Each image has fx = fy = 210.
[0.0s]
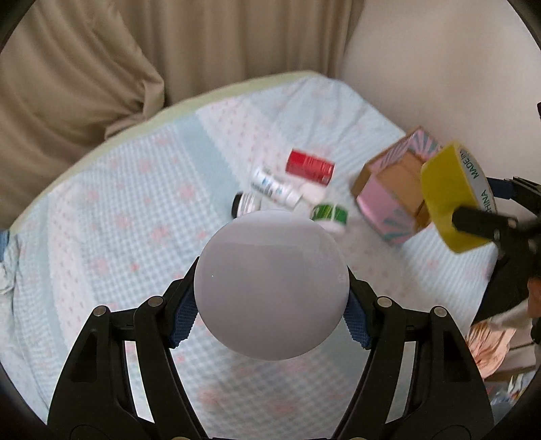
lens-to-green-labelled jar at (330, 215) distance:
355 mm
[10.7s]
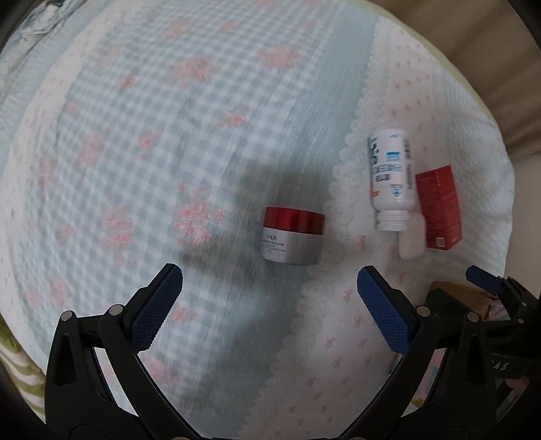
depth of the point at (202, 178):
176 mm
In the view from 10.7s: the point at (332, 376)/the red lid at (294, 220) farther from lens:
The point at (332, 376)
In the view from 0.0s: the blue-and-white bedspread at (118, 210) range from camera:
384 mm
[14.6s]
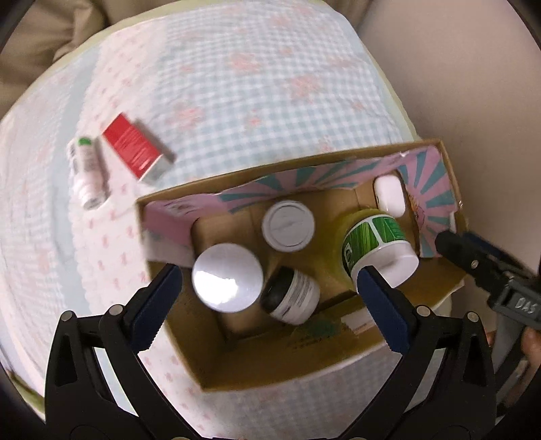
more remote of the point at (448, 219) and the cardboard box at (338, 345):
The point at (448, 219)
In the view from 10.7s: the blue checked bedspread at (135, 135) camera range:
168 mm
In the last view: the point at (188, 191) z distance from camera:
136 mm
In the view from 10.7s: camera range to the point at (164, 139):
173 mm
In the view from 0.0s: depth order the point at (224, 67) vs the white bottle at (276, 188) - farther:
The point at (224, 67)
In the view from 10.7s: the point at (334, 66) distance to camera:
210 mm
